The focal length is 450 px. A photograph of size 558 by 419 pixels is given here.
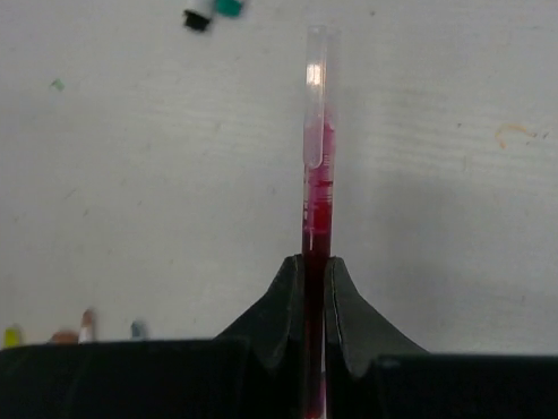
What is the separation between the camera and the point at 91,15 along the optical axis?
23.5cm

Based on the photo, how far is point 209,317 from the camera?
0.225 m

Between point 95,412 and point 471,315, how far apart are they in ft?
0.621

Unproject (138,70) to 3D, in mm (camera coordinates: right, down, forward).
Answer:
(-71, -70, 229)

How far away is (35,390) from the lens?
0.034m

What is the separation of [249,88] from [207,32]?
0.117 feet

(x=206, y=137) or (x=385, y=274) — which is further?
(x=206, y=137)

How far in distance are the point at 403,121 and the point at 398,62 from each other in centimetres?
2.7

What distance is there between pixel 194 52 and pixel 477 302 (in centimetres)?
17.7

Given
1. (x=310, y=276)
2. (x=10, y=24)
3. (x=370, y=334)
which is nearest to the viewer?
(x=370, y=334)

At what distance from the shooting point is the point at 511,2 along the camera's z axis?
0.589 feet

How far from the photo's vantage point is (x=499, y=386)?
31 mm

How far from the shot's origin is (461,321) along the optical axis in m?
0.192

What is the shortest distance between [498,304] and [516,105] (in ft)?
0.284

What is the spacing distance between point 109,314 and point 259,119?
5.03 inches

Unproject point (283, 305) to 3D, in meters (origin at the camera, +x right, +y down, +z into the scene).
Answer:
(0.001, 0.021, 0.098)

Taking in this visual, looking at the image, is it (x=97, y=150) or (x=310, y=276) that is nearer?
(x=310, y=276)

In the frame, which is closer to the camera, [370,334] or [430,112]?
[370,334]

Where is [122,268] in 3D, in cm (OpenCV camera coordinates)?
(-8.0, 3.0, 23.6)

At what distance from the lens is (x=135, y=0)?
227 mm

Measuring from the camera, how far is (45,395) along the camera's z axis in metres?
0.034

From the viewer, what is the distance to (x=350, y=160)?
0.202 m

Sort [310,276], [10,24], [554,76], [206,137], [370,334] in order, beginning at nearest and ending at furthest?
[370,334] → [310,276] → [554,76] → [206,137] → [10,24]
